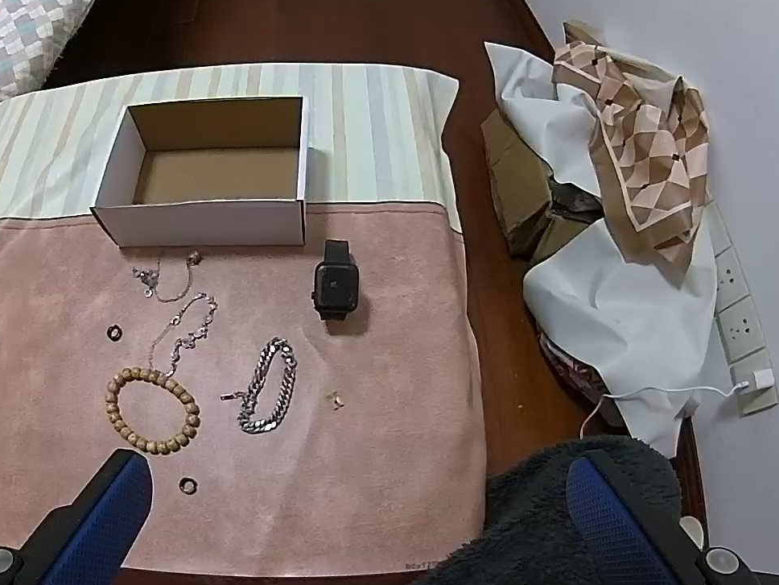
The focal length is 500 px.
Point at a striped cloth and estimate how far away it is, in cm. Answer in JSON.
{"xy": [43, 147], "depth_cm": 45.8}
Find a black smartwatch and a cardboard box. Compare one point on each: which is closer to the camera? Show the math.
Black smartwatch: pixel (338, 271), depth ~ 37.0 cm
Cardboard box: pixel (212, 172), depth ~ 45.1 cm
Depths: 37.0 < 45.1
Closer to the camera: black smartwatch
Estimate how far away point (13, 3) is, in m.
0.536
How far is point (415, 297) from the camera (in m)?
0.418
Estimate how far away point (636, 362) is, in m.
0.659
